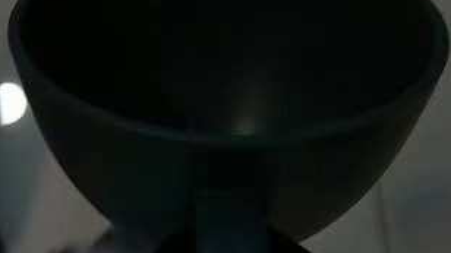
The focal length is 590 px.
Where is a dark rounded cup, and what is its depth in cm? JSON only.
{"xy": [270, 69], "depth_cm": 17.8}
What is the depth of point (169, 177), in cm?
10.2
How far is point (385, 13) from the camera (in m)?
0.14
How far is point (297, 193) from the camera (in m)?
0.11
